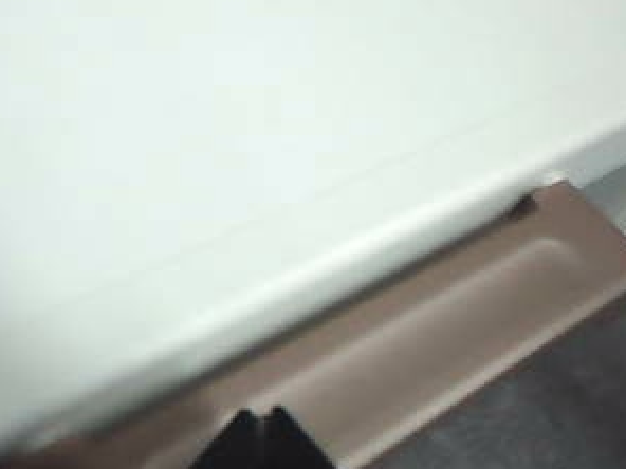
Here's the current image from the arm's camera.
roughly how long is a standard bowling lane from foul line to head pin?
about 18 metres, or 60 feet
Work out how far the point at (417, 353) is from the camera's viewpoint.
173 millimetres.
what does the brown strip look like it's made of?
it looks like smooth plastic or painted metal, though it's too blurry to be sure.
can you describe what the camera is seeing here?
it's a blurry, tilted close-up of a big smooth white surface with a rounded edge. a brownish strip with a raised or recessed shape runs diagonally beneath it, and there's a dark grey area in the bottom right corner. the dark tips of what looks like a gripper poke in at the bottom.
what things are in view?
a large white surface, a long brownish strip, a dark grey area and some black gripper tips.
What is the distance between the camera and point (295, 159)?
170 millimetres.
